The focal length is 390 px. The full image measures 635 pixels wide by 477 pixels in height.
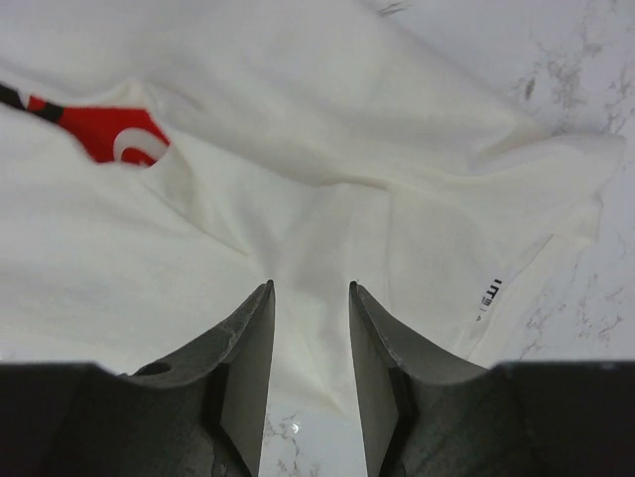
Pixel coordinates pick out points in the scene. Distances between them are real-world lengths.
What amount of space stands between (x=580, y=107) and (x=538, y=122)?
0.108 ft

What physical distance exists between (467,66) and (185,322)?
23.1 cm

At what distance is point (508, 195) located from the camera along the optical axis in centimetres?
26.2

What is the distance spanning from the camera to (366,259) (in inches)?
9.96

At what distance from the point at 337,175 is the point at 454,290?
4.80 inches

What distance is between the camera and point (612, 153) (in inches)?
10.62

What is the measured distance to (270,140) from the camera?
0.713 ft

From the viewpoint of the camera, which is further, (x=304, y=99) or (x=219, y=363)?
(x=304, y=99)

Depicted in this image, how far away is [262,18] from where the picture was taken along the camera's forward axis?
0.651ft

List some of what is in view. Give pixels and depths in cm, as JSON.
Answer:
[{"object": "cream cloth", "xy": [317, 199], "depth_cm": 23.4}, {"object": "sewn label", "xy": [491, 295], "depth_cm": 28.4}]

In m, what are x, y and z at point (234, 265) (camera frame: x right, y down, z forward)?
(-0.049, 0.016, 0.234)

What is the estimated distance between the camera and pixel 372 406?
0.093 meters

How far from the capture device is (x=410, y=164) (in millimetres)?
240

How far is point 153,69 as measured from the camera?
0.194m

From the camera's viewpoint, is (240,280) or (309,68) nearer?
(309,68)

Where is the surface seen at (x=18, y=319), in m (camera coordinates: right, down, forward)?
(-0.168, 0.045, 0.217)

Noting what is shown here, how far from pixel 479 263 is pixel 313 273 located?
0.396 ft

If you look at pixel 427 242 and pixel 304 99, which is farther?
pixel 427 242
